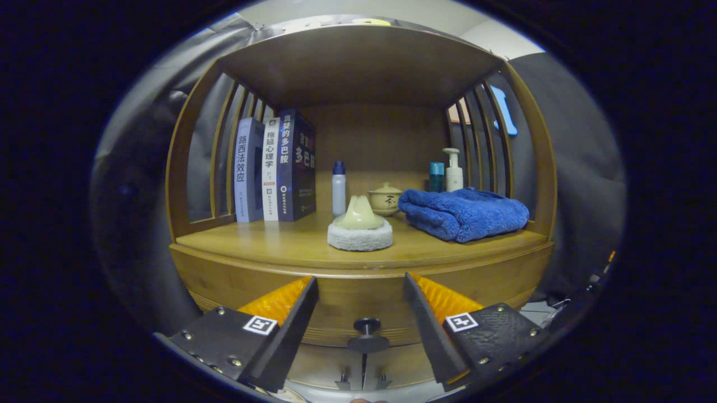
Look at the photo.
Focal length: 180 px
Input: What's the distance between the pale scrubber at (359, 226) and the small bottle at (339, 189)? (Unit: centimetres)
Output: The distance is about 21.6 centimeters.
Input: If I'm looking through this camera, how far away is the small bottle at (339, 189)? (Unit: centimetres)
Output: Looks like 39.0 centimeters.
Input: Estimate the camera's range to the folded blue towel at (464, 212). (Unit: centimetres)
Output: Roughly 18.2 centimeters.
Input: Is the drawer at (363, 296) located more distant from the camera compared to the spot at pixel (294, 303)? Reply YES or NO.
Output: YES
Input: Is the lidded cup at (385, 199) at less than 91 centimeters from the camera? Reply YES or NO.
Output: YES
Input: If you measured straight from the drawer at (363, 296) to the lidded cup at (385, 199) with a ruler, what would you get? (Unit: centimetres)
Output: 26.8 centimeters or so.
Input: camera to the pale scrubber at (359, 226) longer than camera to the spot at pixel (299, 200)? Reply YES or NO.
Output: NO
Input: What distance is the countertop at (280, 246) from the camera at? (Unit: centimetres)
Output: Its depth is about 18.9 centimeters.
